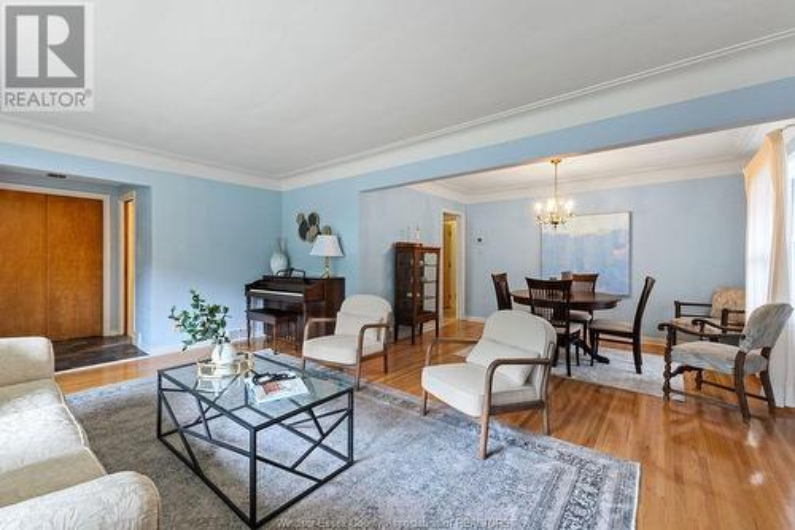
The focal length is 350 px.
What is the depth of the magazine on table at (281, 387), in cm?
204.9
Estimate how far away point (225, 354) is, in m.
2.264
